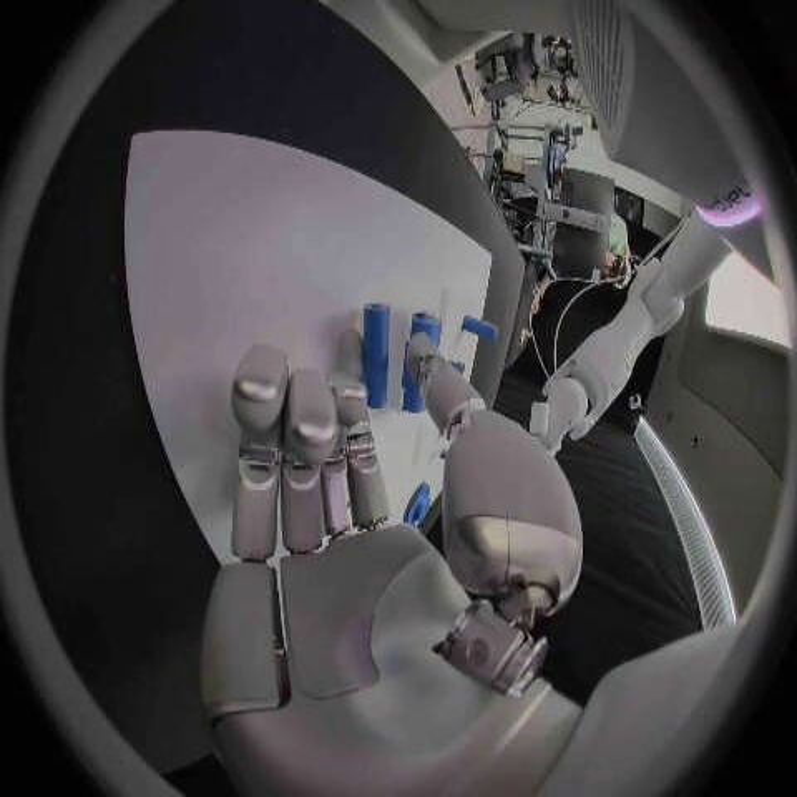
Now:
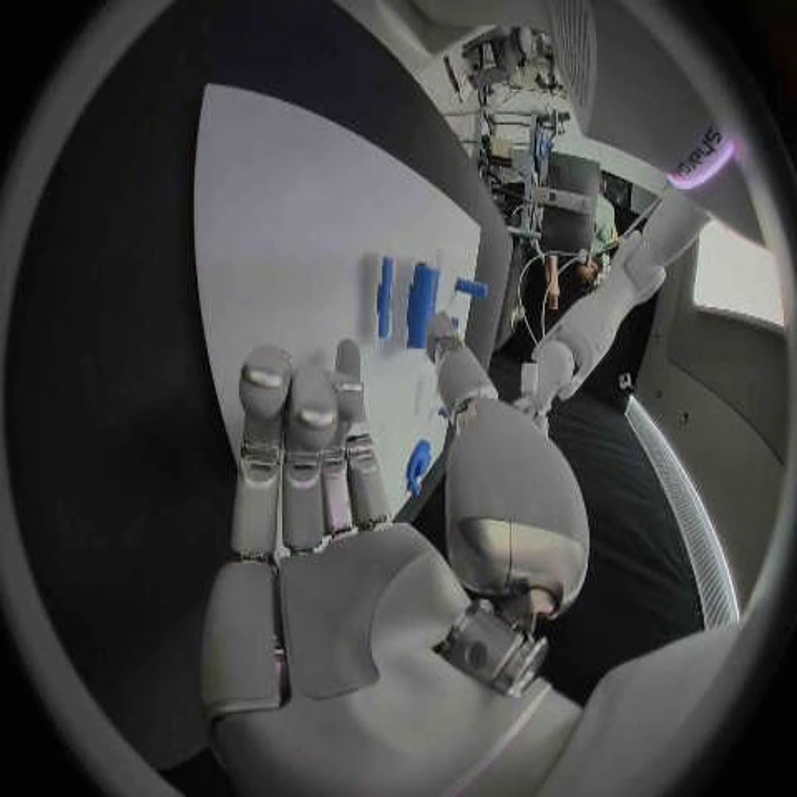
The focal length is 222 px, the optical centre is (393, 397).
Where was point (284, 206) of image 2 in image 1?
[237, 271]
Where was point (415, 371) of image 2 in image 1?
[414, 427]
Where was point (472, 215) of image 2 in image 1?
[481, 242]
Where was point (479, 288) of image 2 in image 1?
[487, 328]
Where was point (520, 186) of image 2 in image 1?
[532, 202]
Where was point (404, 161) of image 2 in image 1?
[400, 189]
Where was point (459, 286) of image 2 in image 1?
[465, 325]
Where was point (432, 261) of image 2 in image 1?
[434, 308]
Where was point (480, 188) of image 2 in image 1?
[492, 211]
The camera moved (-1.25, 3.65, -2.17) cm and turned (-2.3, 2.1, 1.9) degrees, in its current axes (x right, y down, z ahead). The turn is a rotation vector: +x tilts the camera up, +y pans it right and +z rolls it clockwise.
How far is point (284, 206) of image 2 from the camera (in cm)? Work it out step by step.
Same point in image 1: (237, 271)
Lens distortion: too large to triangulate
Estimated depth ~ 9.0 cm
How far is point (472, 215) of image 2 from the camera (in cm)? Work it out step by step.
Same point in image 1: (481, 242)
Lens distortion: too large to triangulate
Estimated depth ~ 27.6 cm
